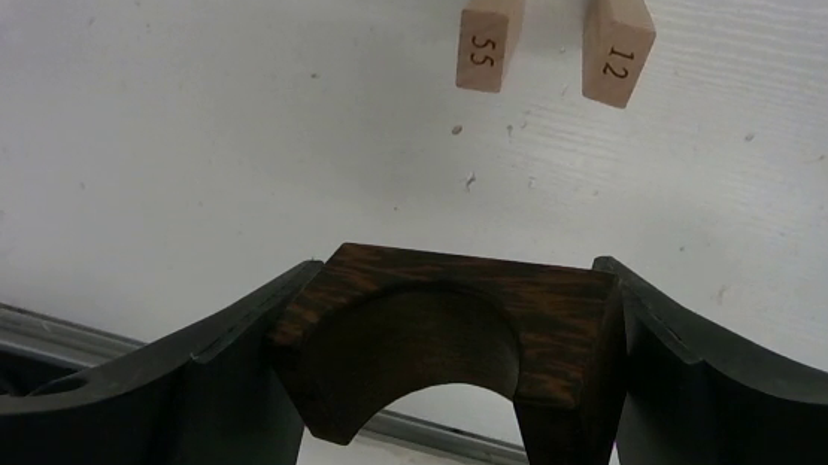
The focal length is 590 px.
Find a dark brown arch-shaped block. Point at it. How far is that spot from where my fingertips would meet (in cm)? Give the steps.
Where the fingertips would meet: at (459, 269), depth ≈ 14.9 cm
Dark brown arch-shaped block: at (390, 324), depth ≈ 11.4 cm
Ahead = object depth − fingertip depth = 11.4 − 14.9 = -3.5 cm
Right of the fingertips ≈ -1.2 cm
Down from the fingertips ≈ 0.6 cm
Straight-line distance = √(ahead² + right² + down²) = √((-3.5)² + (-1.2)² + 0.6²) = 3.7 cm
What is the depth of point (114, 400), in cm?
6.4
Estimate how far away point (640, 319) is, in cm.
10.1
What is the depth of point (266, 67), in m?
0.273
